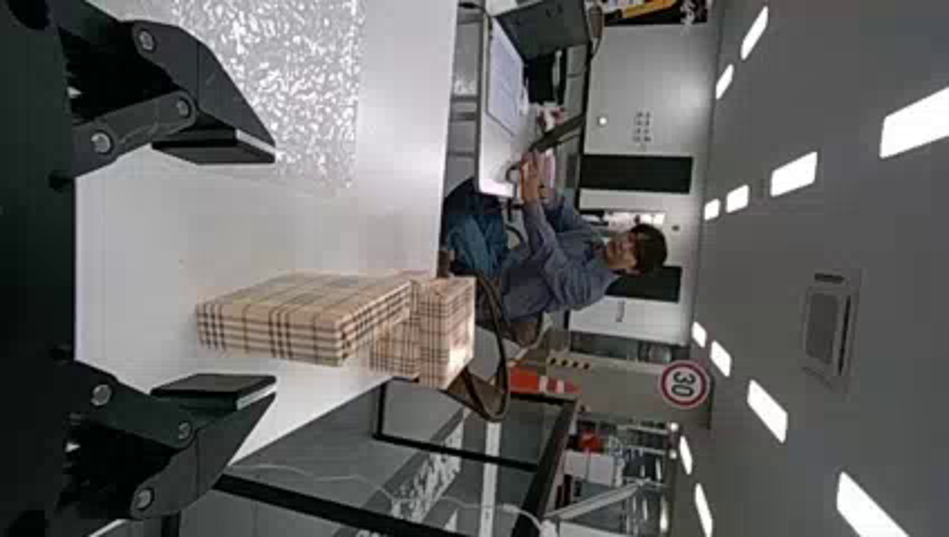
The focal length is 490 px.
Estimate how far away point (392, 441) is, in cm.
230.3
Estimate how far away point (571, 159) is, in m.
10.631
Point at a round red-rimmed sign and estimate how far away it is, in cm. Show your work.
Pixel: (683, 381)
Endpoints: (661, 384), (708, 384)
Span in the image = 708 - 661 = 47 px
Real span: about 43.0 cm
Depth = focal length * real span / span in the image = 490 * 43.0 / 47 = 448.3 cm
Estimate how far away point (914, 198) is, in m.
2.843
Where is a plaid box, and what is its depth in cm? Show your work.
Pixel: (305, 318)
Endpoints: (197, 315), (403, 321)
Span in the image = sqrt((403 - 197)^2 + (321 - 315)^2) = 206 px
Real span: about 13.3 cm
Depth = focal length * real span / span in the image = 490 * 13.3 / 206 = 31.6 cm
